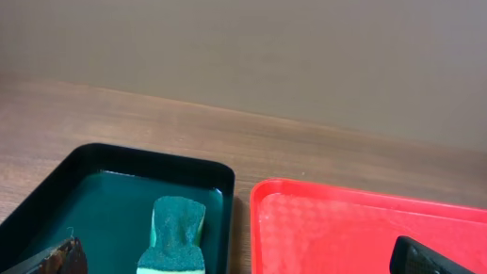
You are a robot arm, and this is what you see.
My fingers vs the green sponge @ (170, 268): how far apart, left to right, in mm?
left by 55

In the gripper's frame of reference, is the green sponge @ (170, 268) up or down from the jaws' axis, and how much, in mm?
down by 125

